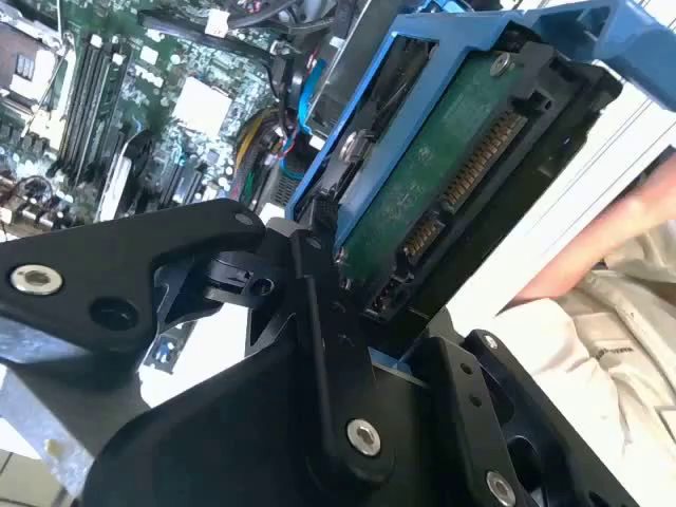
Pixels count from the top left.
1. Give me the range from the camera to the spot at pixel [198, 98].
about 39.6 cm
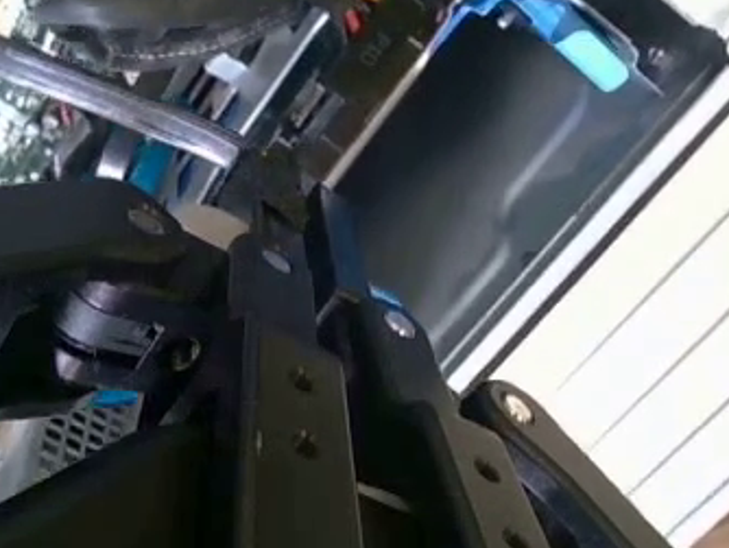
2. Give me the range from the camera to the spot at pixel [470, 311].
about 21.3 cm
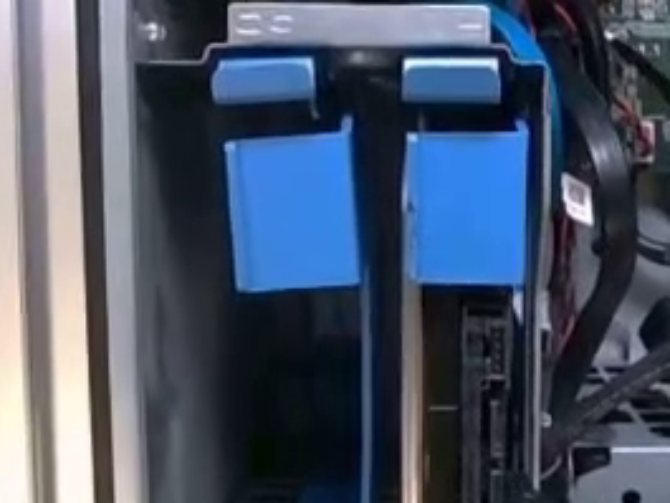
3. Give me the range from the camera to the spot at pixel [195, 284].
about 21.6 cm
